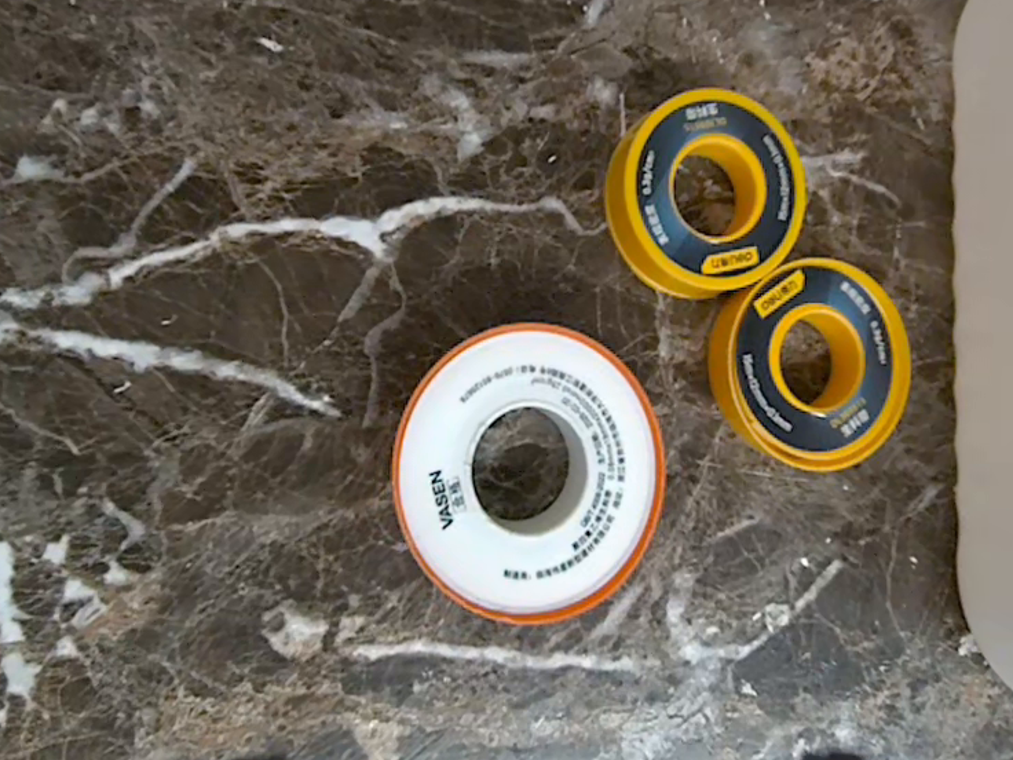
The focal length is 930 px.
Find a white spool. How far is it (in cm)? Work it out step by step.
Pixel: (544, 566)
Opposite edges: (394, 473), (662, 473)
Span in the image = 662 - 394 = 268 px
True span ~ 7.0 cm
Depth = focal length * true span / span in the image = 930 * 7.0 / 268 = 24.3 cm
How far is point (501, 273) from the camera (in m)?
0.268
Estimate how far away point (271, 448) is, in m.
0.251
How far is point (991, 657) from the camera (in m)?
0.266
